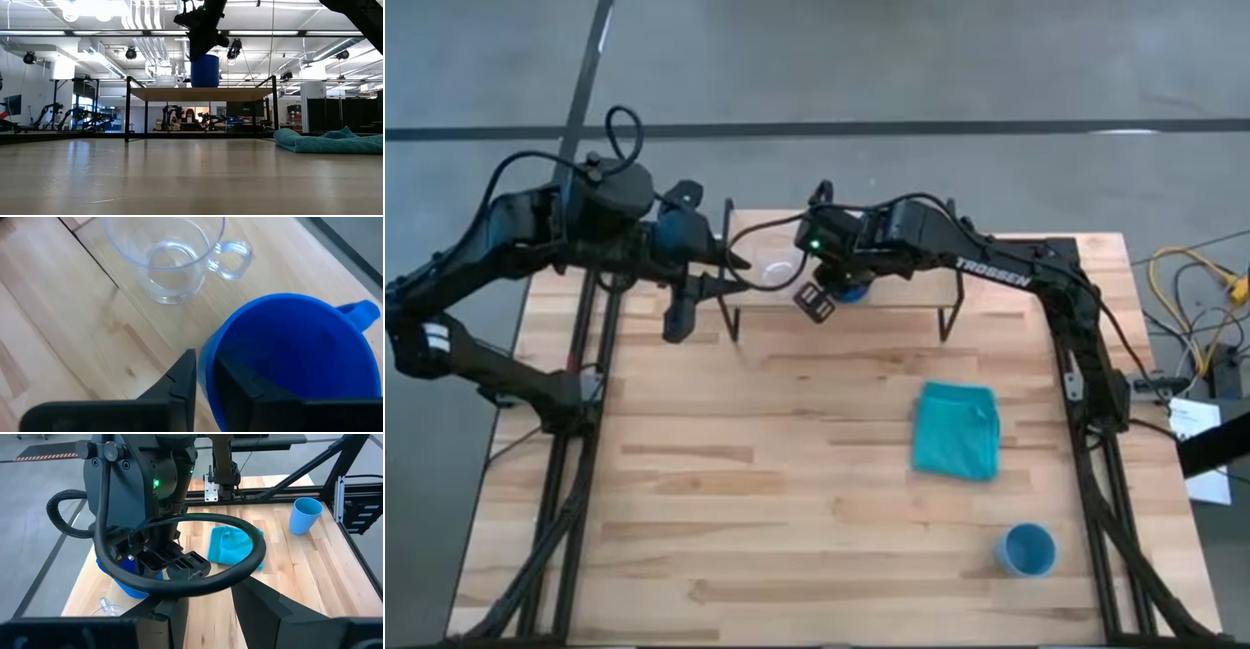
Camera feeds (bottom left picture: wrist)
Can you tell how far the light blue cup at <306, 516> is from the camera? Answer in a sentence.

It's 55.2 centimetres away.

Actual length of the light blue cup at <306, 516>, please. Answer in a sentence.

It measures roughly 11.9 centimetres.

